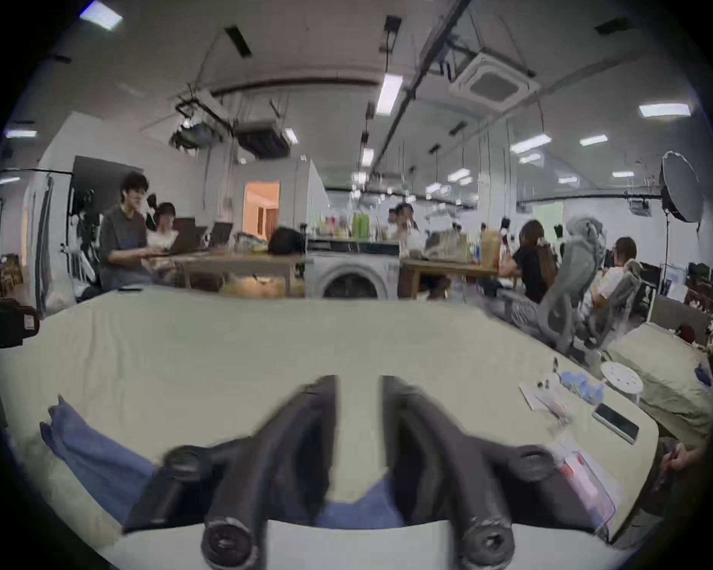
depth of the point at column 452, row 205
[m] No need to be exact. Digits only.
7.84
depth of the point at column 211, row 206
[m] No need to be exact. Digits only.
4.83
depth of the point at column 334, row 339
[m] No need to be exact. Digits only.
0.60
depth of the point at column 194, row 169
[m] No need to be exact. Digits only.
4.24
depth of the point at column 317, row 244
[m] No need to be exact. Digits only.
1.27
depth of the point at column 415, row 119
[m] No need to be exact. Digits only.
5.71
